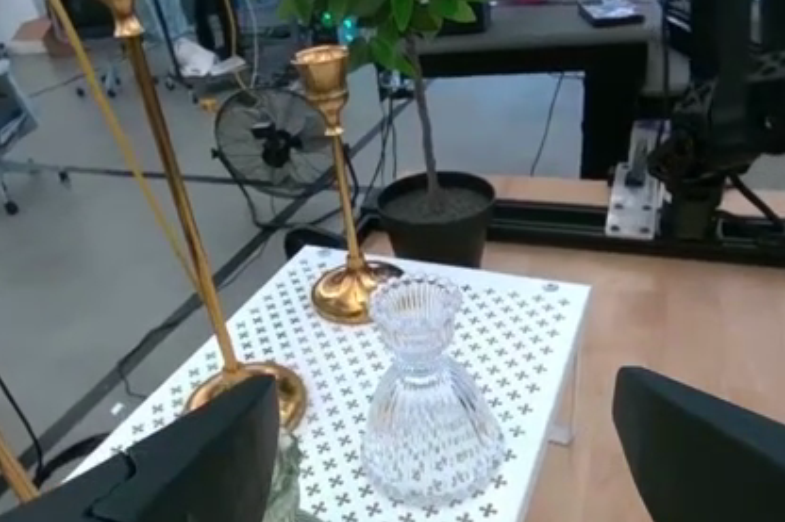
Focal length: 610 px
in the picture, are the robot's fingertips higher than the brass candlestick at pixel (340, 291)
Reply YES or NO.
NO
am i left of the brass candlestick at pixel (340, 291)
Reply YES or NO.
NO
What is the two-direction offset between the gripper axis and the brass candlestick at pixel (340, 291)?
left 4.1 cm, then down 8.5 cm
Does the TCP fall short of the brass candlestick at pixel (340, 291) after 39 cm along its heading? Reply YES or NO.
NO
